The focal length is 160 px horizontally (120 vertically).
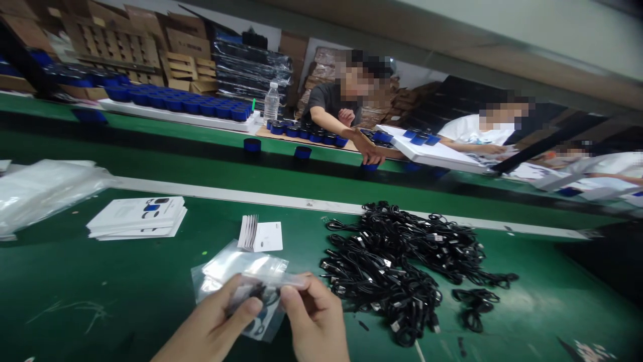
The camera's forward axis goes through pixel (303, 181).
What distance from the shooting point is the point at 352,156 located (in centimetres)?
72.1

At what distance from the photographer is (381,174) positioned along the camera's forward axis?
0.713 metres

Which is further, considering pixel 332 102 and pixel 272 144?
pixel 332 102

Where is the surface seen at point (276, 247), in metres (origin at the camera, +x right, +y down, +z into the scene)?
(-0.052, 0.167, 0.299)

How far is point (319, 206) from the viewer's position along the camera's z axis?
409 mm

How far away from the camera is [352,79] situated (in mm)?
709

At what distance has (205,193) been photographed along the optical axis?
37.0 cm

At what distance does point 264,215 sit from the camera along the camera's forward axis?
356 millimetres

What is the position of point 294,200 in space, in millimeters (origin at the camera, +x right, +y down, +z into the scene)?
(-23, 68, 406)

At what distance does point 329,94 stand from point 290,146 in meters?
0.411

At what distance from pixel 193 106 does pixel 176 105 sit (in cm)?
5.7

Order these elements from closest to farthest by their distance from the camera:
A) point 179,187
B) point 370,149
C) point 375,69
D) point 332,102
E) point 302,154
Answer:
point 179,187
point 370,149
point 302,154
point 375,69
point 332,102

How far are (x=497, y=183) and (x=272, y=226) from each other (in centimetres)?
135.5

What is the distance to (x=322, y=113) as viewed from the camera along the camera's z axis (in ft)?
2.034

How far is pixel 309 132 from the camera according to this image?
0.734 m

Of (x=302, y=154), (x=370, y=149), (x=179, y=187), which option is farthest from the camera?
(x=302, y=154)

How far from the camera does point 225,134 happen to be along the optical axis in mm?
665

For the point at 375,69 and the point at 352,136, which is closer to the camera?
the point at 352,136

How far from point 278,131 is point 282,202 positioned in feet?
1.642

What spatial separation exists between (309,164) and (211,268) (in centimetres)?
50.1

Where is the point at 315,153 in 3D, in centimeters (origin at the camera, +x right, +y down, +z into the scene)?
(5.2, -15.5, 67.4)

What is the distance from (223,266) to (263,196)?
19.6 centimetres
